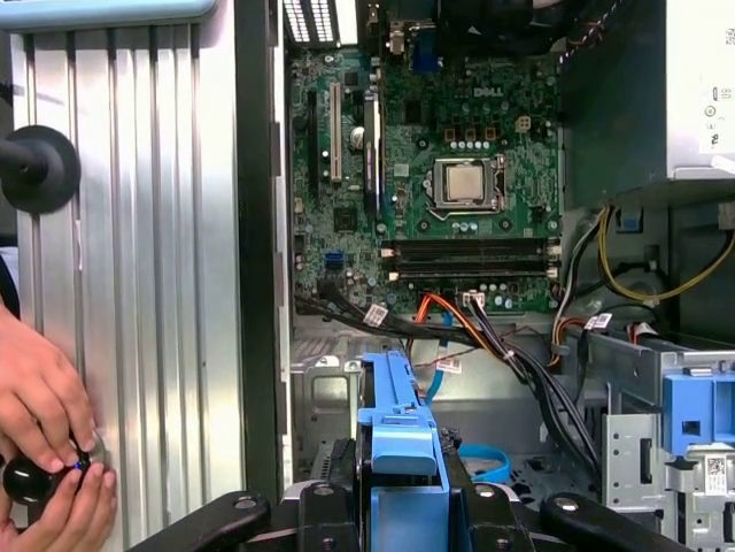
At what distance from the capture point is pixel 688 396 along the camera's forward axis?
0.869 ft

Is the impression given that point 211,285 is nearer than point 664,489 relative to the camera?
No

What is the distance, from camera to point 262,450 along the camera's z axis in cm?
26.4

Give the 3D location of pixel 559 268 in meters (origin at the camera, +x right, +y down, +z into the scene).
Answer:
(0.177, -0.013, 0.416)

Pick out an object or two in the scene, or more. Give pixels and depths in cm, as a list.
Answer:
- black knob (17, 481): 40.3 cm

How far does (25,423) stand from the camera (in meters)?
0.381

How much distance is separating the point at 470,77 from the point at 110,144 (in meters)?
0.346

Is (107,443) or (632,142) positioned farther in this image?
(107,443)

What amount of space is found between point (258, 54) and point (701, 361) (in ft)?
1.048

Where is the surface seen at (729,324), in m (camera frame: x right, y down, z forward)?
(0.281, 0.033, 0.348)

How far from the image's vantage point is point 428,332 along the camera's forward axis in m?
0.358

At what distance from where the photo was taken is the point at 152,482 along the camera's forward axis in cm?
44.7

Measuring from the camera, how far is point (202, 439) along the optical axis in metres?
0.444

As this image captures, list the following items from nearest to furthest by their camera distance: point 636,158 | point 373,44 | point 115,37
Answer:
1. point 636,158
2. point 373,44
3. point 115,37

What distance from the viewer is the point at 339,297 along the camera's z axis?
36.1cm

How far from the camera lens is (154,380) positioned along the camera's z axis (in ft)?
1.449

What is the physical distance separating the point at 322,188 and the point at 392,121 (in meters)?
0.089

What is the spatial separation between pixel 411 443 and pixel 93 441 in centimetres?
41.1
